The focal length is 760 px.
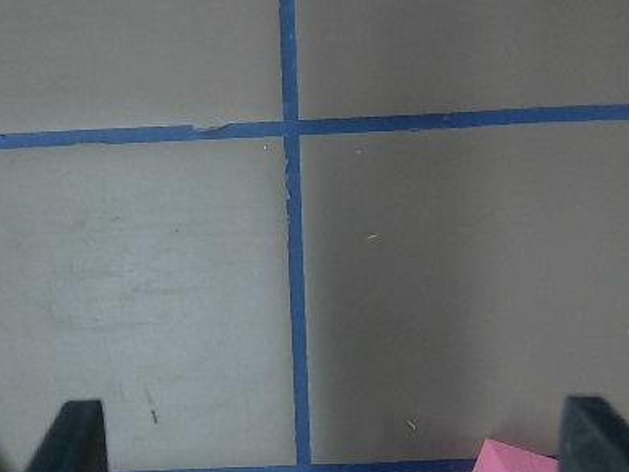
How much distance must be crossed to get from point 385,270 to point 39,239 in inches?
8.96

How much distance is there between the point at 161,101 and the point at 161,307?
5.32 inches

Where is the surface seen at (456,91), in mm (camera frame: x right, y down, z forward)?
(89, -91, 483)

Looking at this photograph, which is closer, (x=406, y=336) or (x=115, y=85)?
(x=115, y=85)

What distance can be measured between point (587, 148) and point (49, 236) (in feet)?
1.155

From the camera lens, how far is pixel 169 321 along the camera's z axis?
19.79 inches

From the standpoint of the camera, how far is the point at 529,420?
0.524 meters

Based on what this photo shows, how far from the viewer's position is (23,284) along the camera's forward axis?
49.5 cm

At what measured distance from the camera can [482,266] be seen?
0.504 meters

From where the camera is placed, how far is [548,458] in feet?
1.717

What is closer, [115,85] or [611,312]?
[115,85]

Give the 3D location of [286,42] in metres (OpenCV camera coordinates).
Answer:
(-0.018, -0.121, 0.474)

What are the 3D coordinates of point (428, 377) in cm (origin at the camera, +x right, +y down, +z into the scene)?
(7.7, 9.5, 51.6)

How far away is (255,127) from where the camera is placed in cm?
48.2

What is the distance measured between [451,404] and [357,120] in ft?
0.662

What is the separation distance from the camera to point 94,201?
1.597ft

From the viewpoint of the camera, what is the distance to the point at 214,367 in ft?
1.671

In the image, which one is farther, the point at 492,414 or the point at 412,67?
the point at 492,414

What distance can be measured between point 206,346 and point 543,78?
278 mm

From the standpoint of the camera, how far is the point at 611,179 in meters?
0.497

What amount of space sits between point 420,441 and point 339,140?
213 millimetres
